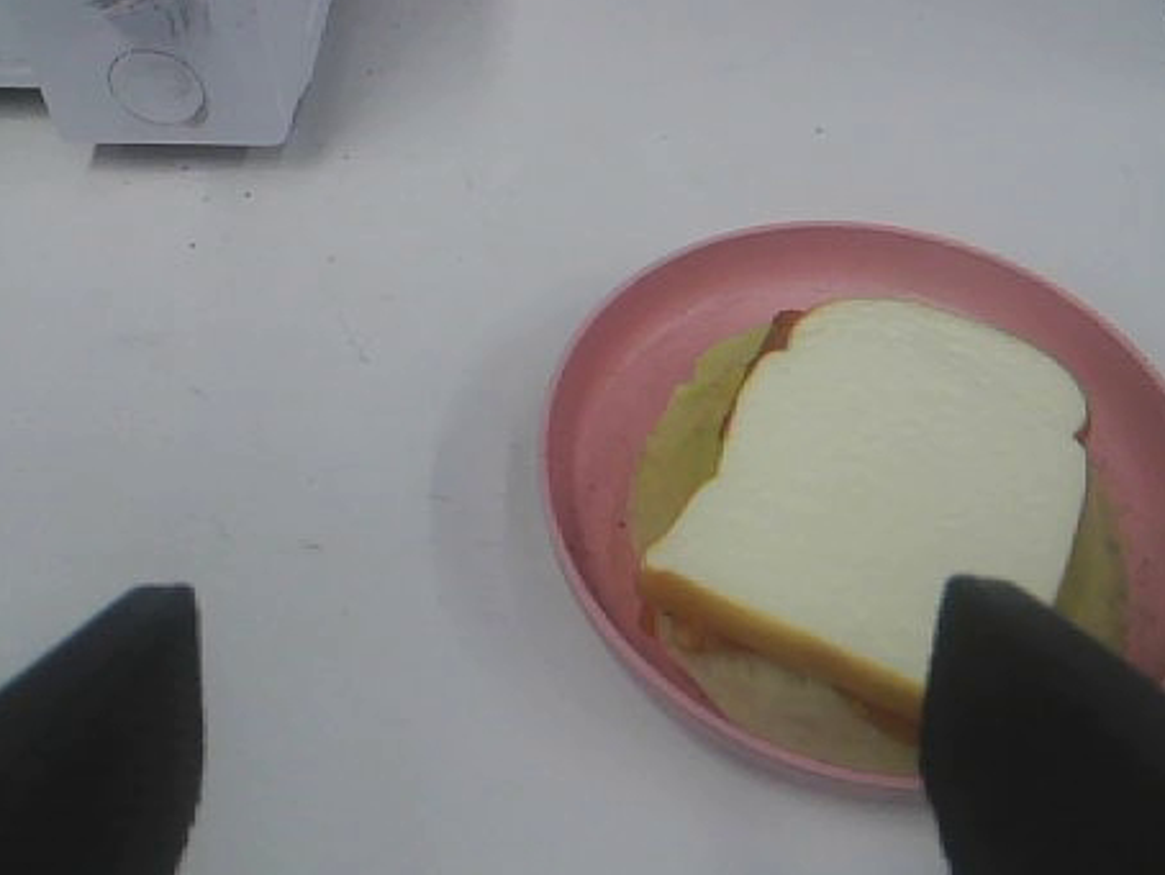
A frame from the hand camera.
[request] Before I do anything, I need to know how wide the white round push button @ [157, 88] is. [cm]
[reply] 3.6
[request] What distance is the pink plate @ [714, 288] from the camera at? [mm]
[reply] 465
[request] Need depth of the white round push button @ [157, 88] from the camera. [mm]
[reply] 500
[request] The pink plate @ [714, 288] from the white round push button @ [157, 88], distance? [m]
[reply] 0.230
